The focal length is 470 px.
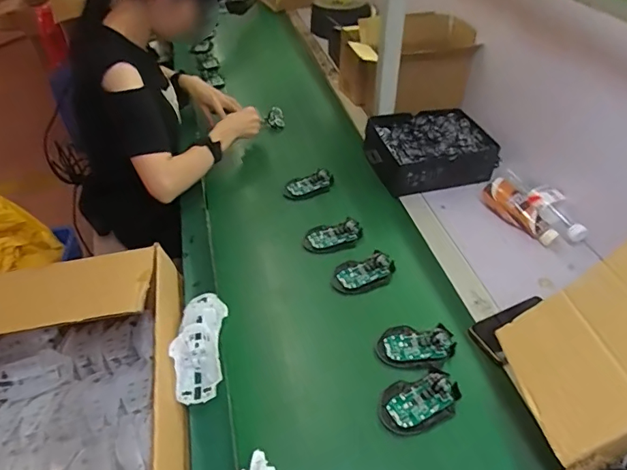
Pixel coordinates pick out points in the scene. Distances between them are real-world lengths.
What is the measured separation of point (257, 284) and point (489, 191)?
19.25 inches

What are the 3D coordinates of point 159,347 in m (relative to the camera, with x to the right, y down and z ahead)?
(-0.214, 0.157, 0.654)

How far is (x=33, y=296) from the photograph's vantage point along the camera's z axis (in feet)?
2.22

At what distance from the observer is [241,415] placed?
68.3cm

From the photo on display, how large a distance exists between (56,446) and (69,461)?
0.145 ft

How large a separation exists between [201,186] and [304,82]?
2.259 feet

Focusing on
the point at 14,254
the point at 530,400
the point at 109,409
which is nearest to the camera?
the point at 530,400

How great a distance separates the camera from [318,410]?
69.0cm

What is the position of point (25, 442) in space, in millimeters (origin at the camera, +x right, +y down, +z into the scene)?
(-431, 311, 704)

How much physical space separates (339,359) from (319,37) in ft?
4.22

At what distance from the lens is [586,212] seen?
101.0cm

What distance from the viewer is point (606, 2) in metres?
0.85

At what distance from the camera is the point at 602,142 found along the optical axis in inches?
38.81

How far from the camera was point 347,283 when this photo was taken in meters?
0.79

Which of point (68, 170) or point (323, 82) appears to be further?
point (323, 82)

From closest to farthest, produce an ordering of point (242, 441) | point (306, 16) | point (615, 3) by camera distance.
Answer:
point (242, 441) < point (615, 3) < point (306, 16)

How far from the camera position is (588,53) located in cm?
93.5

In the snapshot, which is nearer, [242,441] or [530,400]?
[530,400]

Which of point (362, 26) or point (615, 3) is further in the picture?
point (362, 26)

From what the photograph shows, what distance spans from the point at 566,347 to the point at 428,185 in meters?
0.51

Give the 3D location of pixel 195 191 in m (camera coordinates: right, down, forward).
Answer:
(-0.240, -0.088, 0.959)

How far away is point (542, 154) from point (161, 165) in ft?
2.75

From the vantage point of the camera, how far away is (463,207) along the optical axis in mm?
951
